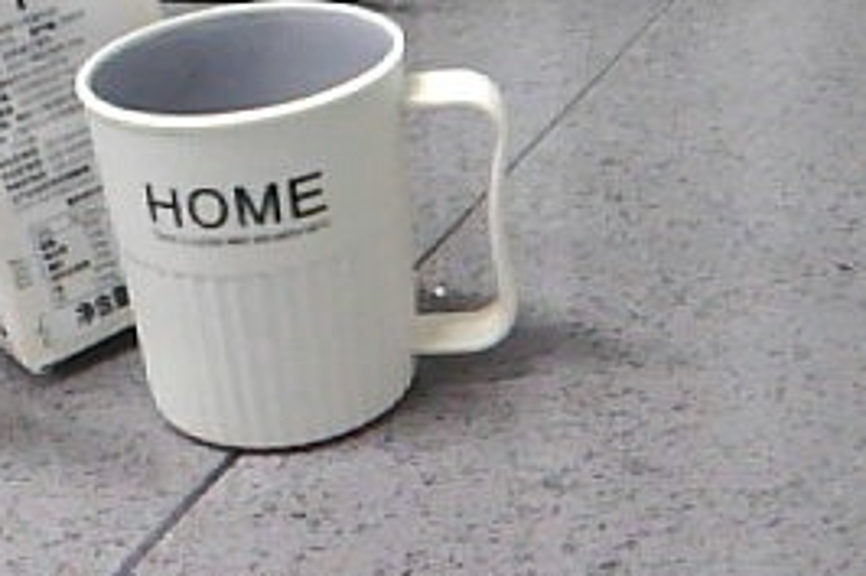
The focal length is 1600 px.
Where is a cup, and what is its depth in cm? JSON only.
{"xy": [249, 122], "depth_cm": 36.3}
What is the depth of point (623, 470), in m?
0.40
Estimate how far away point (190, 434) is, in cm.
43.5
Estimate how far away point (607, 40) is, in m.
0.64
